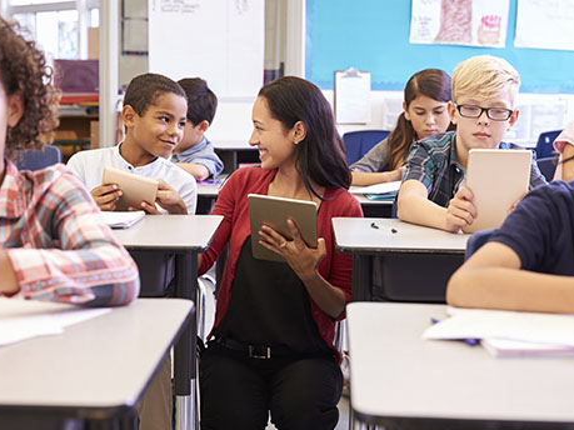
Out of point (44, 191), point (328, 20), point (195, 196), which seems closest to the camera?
point (44, 191)

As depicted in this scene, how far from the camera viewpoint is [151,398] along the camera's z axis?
74.9 inches

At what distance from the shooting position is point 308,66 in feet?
16.6

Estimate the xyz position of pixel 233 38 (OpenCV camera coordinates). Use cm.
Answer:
(-35, -115, 499)

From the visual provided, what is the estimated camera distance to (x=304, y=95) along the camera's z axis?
2.13 metres

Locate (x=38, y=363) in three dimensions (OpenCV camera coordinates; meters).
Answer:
(-0.30, 0.18, 0.92)

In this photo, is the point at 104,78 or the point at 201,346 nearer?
the point at 201,346

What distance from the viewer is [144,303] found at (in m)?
1.22

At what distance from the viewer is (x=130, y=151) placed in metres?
2.70

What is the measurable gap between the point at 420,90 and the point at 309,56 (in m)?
1.81

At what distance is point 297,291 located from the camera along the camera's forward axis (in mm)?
1938

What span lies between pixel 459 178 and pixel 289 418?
2.88ft

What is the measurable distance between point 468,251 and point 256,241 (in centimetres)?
74

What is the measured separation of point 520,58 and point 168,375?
4044mm

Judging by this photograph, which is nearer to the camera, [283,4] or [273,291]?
[273,291]

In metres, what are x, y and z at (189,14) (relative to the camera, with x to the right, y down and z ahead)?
(-0.63, -1.29, 4.95)

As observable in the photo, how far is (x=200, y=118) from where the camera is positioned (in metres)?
3.78

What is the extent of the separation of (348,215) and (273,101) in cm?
38

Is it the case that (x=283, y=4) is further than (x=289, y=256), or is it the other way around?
(x=283, y=4)

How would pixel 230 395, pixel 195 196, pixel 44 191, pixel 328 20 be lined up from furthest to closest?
pixel 328 20, pixel 195 196, pixel 230 395, pixel 44 191

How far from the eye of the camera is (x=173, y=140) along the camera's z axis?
8.89 ft

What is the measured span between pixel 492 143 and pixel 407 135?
1338 mm

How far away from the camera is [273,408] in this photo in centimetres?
178
